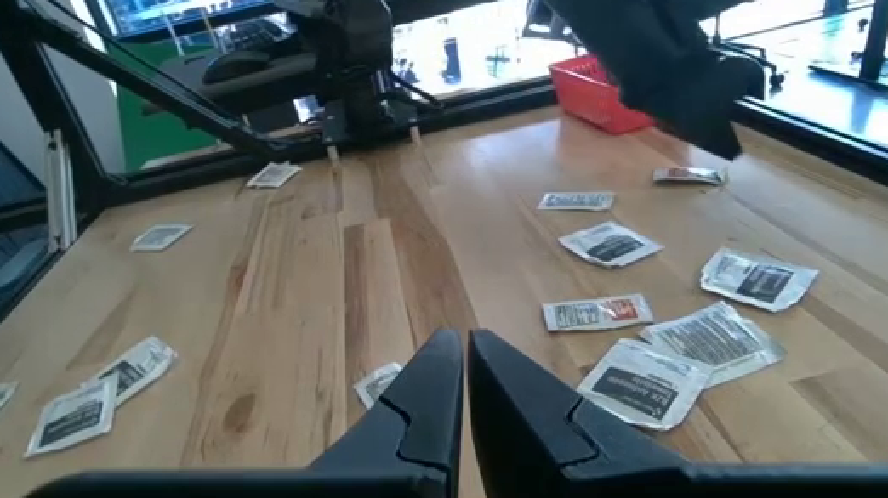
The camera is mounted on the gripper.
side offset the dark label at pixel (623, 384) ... Right by 9.5 cm
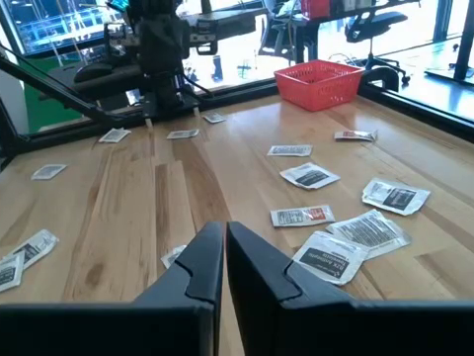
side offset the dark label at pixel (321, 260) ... Right by 9.9 cm
